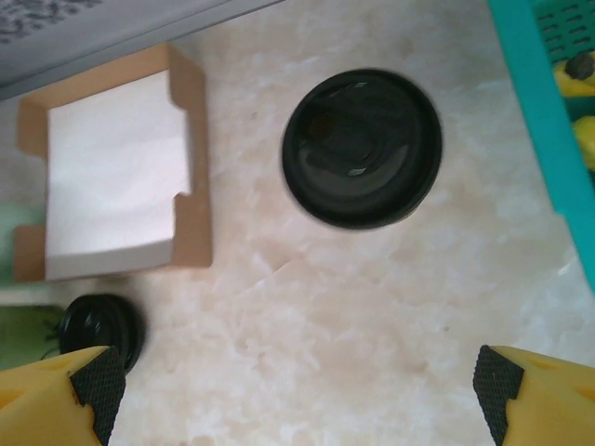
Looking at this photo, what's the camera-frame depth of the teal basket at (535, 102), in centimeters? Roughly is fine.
17 cm.

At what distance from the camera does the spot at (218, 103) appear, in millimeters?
371 mm.

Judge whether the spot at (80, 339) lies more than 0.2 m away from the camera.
Yes.

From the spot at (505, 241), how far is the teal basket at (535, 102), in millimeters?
120 mm.

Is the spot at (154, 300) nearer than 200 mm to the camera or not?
No.

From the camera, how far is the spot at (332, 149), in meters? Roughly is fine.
0.19 m.

